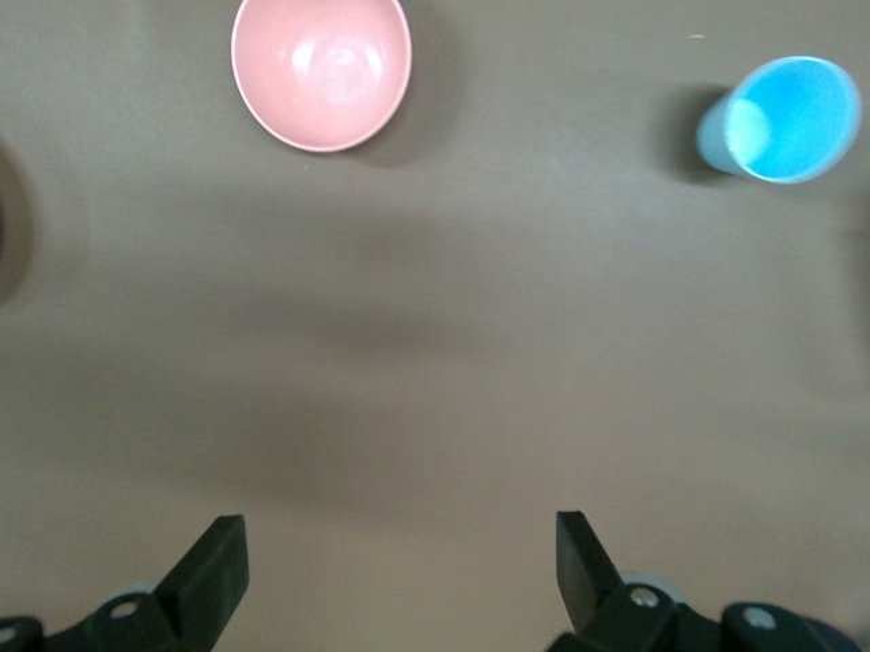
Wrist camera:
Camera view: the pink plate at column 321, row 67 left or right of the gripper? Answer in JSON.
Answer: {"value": "left"}
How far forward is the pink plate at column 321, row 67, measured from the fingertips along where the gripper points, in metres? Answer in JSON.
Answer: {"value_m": 0.290}
